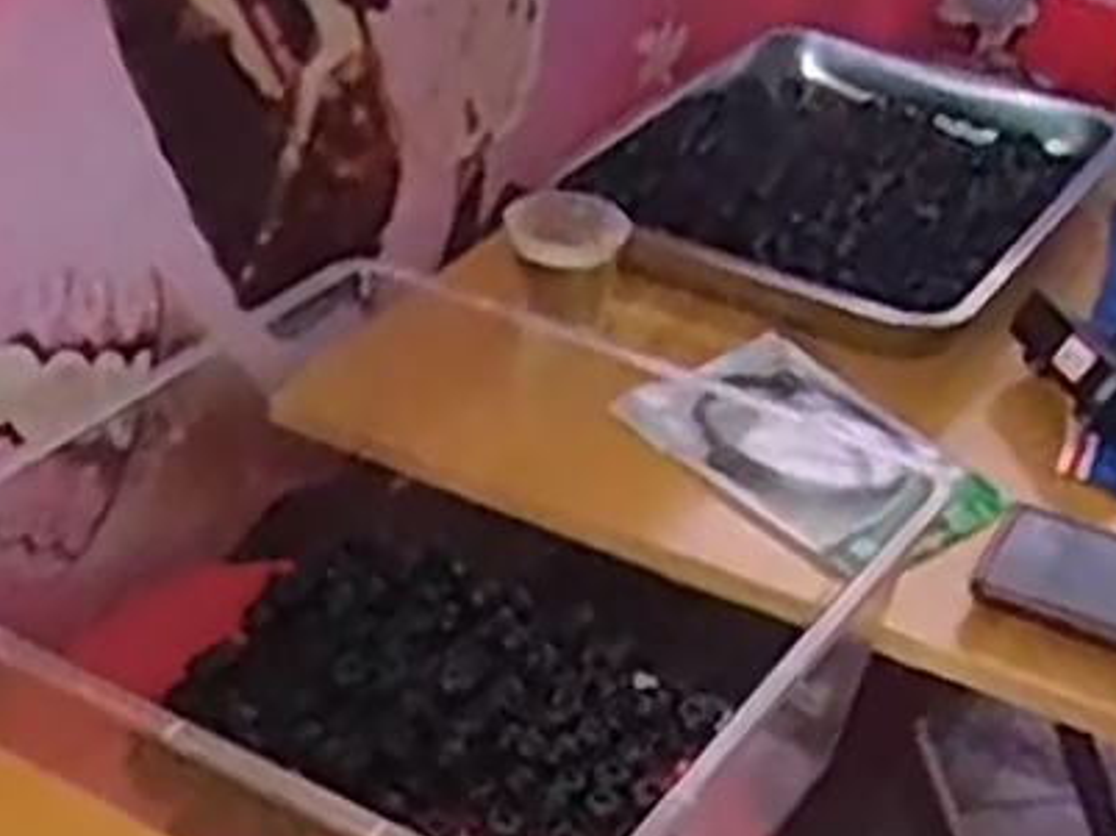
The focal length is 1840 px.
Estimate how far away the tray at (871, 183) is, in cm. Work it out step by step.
Endpoints: (556, 183), (1115, 148)
Real size: about 34.4 cm
Apparent size = sqrt((1115 - 556)^2 + (183 - 148)^2) = 560 px
Depth = focal length * real size / apparent size = 1840 * 34.4 / 560 = 113.0 cm
